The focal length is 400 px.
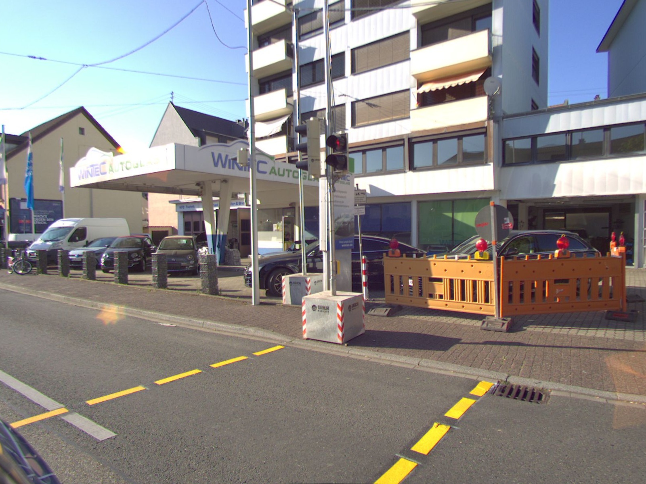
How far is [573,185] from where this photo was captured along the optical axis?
1481 centimetres

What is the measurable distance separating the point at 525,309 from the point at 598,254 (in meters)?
1.54

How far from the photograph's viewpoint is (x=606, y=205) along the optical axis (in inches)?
784

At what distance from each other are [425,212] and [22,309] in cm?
1506

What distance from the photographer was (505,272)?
6496 millimetres

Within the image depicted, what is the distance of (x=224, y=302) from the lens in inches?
365

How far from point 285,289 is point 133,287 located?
223 inches

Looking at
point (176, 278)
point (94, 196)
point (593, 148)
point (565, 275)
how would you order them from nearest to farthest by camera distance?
point (565, 275), point (176, 278), point (593, 148), point (94, 196)

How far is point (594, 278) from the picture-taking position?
21.9ft

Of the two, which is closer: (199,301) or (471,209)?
(199,301)

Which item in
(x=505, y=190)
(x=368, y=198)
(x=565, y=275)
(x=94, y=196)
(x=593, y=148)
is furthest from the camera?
(x=94, y=196)

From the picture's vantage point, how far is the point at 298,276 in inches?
343

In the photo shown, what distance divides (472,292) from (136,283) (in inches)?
431

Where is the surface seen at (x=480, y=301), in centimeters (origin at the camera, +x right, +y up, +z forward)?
(265, -98, 673)

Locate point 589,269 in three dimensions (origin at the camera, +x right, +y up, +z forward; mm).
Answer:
(4442, -446, 6604)

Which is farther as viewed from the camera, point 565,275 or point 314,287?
point 314,287

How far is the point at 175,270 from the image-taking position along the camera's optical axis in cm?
1514

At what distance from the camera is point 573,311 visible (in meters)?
6.60

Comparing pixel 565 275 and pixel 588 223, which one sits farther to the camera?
pixel 588 223

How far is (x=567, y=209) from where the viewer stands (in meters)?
23.5

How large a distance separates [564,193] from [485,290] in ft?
35.4

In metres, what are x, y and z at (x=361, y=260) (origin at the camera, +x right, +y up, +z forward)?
(0.84, -0.39, 8.63)

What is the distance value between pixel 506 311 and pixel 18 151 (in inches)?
1578
